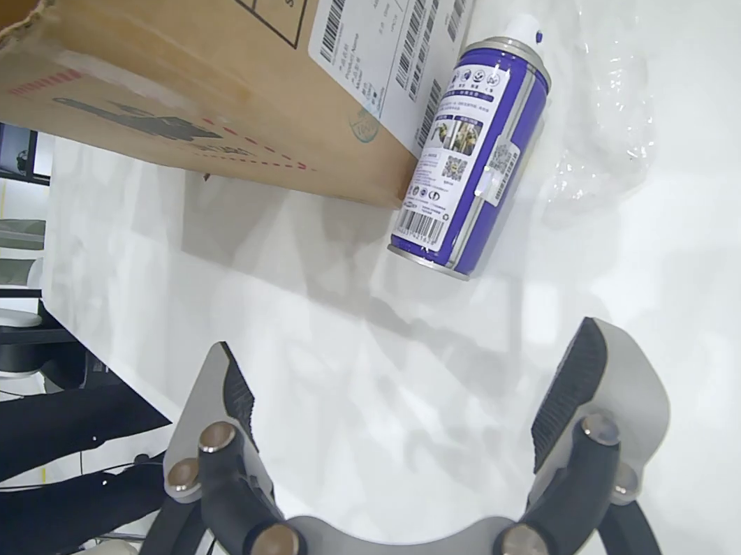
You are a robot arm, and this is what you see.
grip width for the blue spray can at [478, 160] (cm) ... 4.5
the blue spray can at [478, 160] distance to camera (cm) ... 14.3
